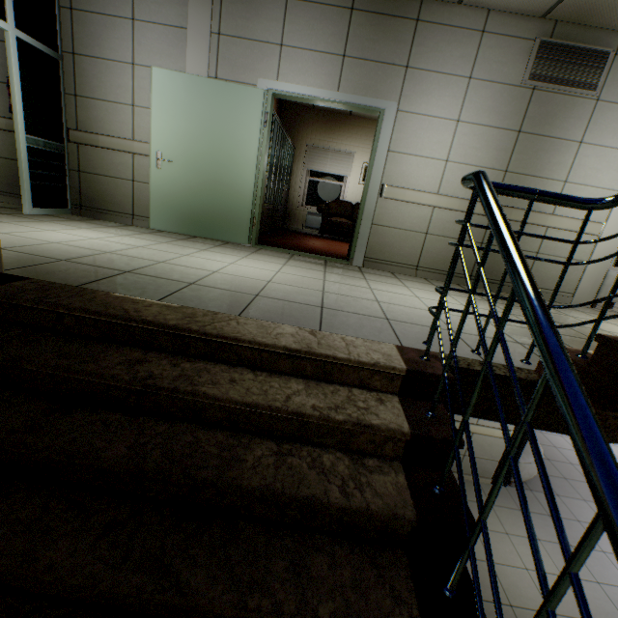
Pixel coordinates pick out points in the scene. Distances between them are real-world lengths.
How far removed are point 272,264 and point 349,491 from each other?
2.81 metres

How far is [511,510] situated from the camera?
521cm

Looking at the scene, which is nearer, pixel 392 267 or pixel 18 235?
pixel 18 235

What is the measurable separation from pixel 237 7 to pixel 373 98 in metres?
2.03

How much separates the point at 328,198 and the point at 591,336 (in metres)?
8.46

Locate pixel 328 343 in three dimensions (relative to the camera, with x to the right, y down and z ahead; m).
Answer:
(0.11, 0.19, 1.70)

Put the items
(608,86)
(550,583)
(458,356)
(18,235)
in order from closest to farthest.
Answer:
(458,356)
(18,235)
(608,86)
(550,583)

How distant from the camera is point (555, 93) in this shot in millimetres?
3922

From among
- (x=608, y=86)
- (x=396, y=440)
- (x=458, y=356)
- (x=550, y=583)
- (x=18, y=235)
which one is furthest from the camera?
(x=550, y=583)

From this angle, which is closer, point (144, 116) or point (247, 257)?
point (247, 257)

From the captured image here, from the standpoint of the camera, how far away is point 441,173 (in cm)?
427

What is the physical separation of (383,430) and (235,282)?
5.66ft

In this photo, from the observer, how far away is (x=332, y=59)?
3.97m

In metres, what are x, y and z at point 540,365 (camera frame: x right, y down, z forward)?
(1.35, 0.33, 1.81)

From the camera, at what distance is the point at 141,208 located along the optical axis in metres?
4.66

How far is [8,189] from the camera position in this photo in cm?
471

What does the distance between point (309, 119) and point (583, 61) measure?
6.27 m

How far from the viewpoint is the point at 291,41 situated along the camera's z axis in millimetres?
3939

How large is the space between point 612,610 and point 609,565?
803 mm

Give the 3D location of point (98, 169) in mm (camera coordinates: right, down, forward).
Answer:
(-3102, -2051, 4543)

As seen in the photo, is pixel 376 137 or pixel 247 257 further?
pixel 376 137

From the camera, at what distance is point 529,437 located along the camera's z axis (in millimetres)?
858

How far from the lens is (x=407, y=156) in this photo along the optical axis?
4238 millimetres
